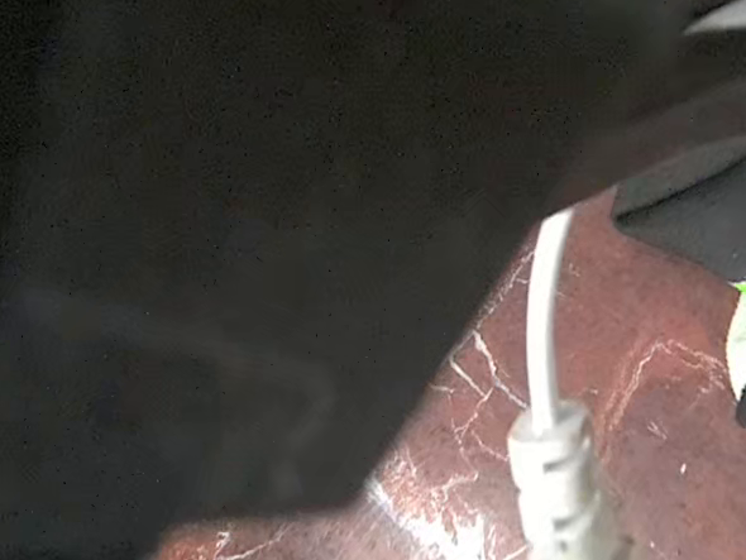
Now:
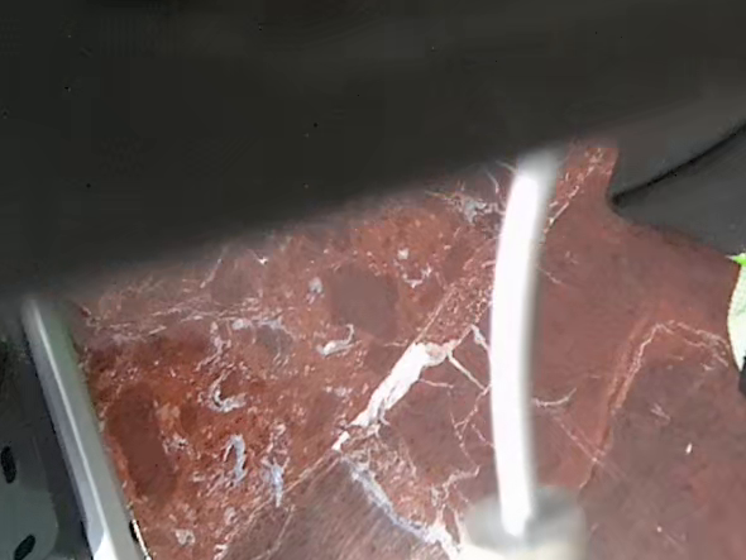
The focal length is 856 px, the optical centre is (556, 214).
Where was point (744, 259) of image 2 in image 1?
[745, 287]
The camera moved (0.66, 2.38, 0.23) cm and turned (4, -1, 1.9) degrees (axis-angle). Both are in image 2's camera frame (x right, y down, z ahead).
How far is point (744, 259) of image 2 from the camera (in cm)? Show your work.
Match in image 1: (745, 287)
Lens distortion: small
With the camera's turn undone = (745, 287) rotated by (-4, 1, -1.9) degrees = (766, 341)
Disparity in y = 341 - 259 = 82 px
Pixels from centre = 341 - 214 = 127 px
Depth = (focal length · move down - pixels from centre · move ahead) / disparity = (856 · 2.38 - 127 · 0.23) / 82 = (2037.28 - 29.21) / 82 = 2008.07 / 82 = 24.5 cm
